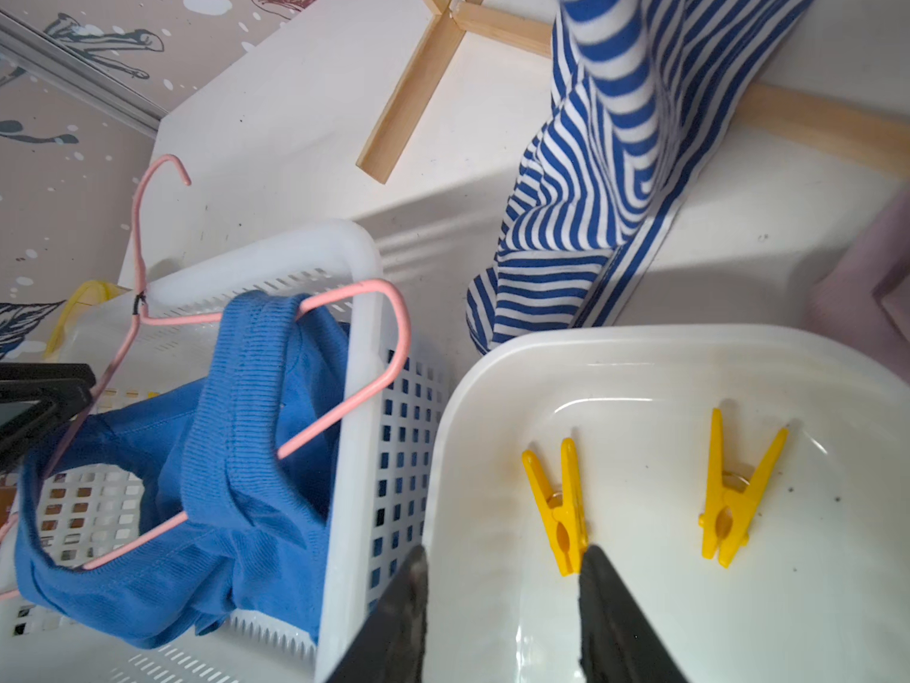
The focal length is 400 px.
1. The yellow clothespin located at (559,506) is on the left or the right of the end effector?
Right.
2. Along the line the hand is pointing, how far ahead of the fingertips does the yellow clothespin located at (559,506) lie?
0.077 meters.
